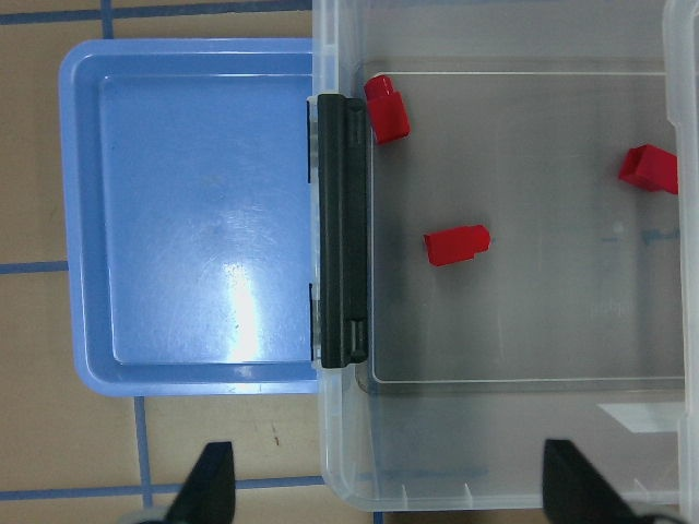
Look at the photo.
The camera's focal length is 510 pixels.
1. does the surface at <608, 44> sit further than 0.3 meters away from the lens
Yes
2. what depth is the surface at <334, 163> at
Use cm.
32.9 centimeters
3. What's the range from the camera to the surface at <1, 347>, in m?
0.509 meters
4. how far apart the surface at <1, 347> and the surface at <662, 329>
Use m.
0.672 meters
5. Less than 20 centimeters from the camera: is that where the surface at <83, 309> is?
No
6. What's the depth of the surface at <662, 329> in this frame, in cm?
51.5 centimeters
